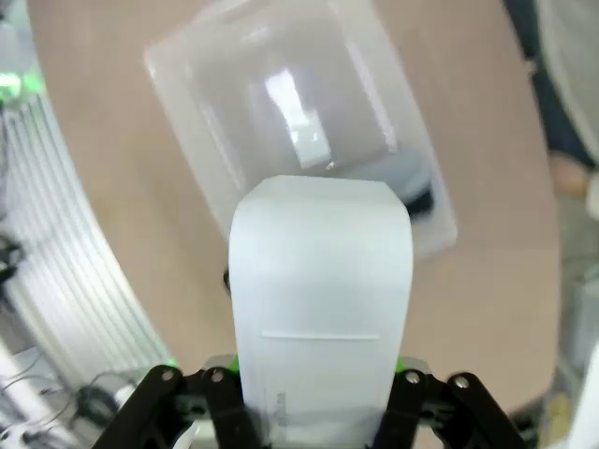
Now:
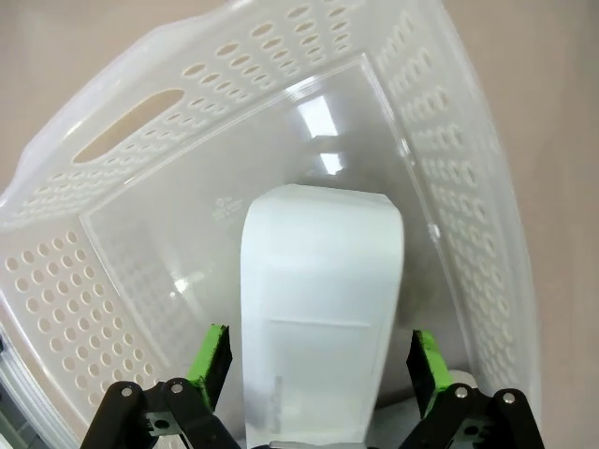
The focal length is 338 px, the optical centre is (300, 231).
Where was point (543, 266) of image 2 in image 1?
[420, 96]
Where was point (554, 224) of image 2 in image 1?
[423, 76]
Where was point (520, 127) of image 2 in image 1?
[398, 30]
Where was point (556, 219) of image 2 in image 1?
[424, 73]
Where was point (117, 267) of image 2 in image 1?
[194, 96]
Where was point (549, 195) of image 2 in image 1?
[418, 61]
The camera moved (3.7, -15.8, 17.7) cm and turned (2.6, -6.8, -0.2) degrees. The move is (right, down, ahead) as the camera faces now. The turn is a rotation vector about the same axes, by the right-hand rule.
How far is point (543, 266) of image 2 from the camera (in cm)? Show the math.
In image 1: (420, 96)
Lens distortion: too large to triangulate
Depth ≈ 16.1 cm
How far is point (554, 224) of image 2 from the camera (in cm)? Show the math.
In image 1: (423, 76)
Lens distortion: too large to triangulate
Depth ≈ 15.4 cm
